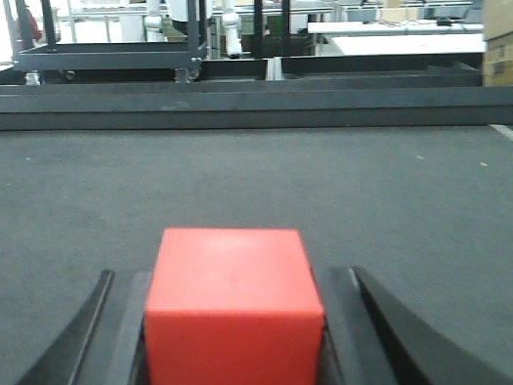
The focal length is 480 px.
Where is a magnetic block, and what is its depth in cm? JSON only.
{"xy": [235, 310], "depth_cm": 8.9}
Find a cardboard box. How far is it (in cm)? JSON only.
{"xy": [511, 0], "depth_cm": 98.3}
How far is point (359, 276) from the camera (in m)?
0.10
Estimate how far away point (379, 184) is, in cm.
73.2
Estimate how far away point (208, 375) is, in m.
0.09
